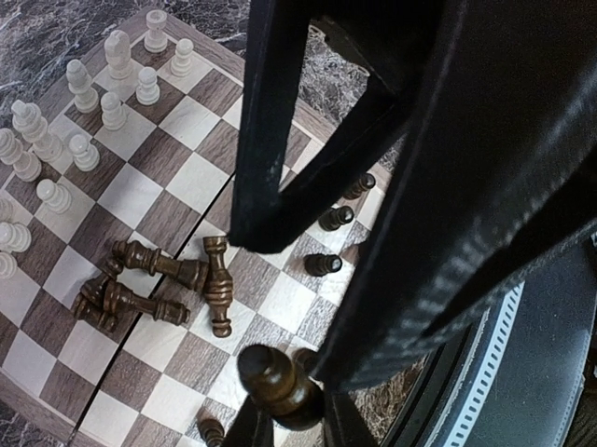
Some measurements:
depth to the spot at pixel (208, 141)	19.7 centimeters.
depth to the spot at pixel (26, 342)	13.4 centimeters.
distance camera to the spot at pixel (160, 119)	18.7 centimeters.
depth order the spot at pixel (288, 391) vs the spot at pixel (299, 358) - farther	The spot at pixel (299, 358).
